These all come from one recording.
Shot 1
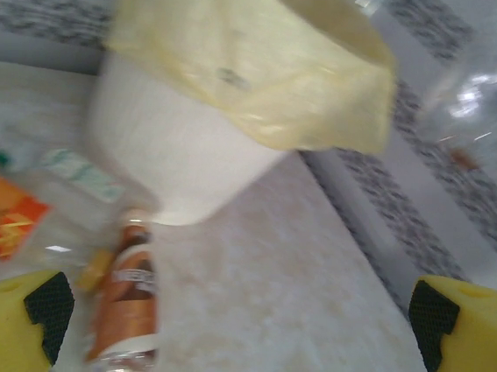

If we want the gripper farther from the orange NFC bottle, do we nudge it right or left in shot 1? right
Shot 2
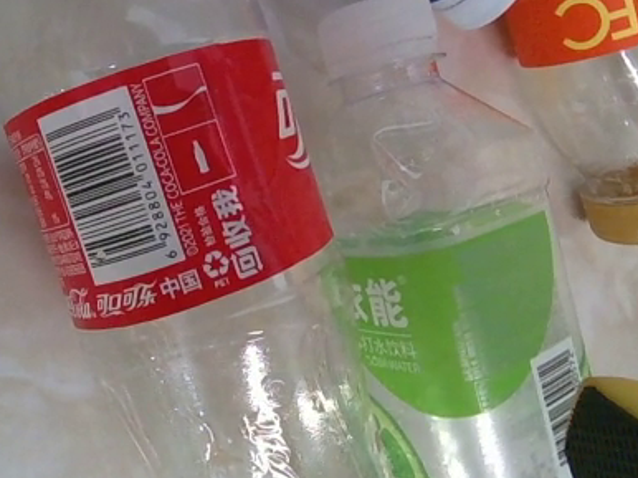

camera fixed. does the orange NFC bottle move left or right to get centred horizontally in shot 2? left
